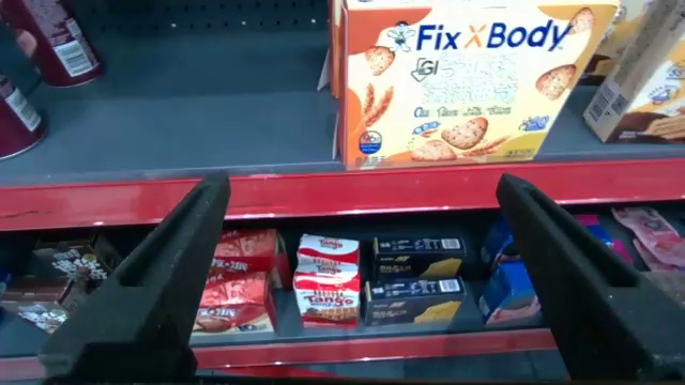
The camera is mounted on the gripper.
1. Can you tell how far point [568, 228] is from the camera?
I'd estimate 9.3 centimetres.
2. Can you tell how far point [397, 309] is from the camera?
I'd estimate 63.8 centimetres.
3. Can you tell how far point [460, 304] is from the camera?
I'd estimate 69.4 centimetres.
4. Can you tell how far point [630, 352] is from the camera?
I'd estimate 6.6 centimetres.
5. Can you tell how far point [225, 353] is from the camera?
I'd estimate 64.8 centimetres.
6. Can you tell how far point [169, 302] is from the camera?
I'd estimate 7.5 centimetres.
